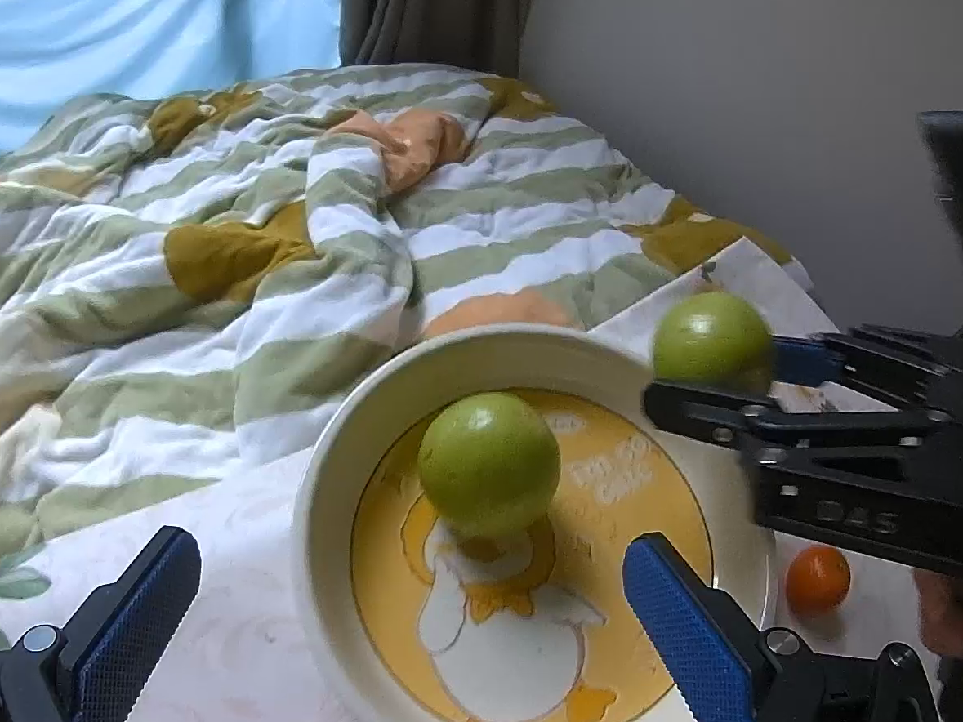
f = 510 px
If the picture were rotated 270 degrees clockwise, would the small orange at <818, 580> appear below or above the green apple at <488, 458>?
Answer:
above
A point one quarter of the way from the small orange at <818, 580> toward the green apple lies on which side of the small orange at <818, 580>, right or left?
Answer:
left
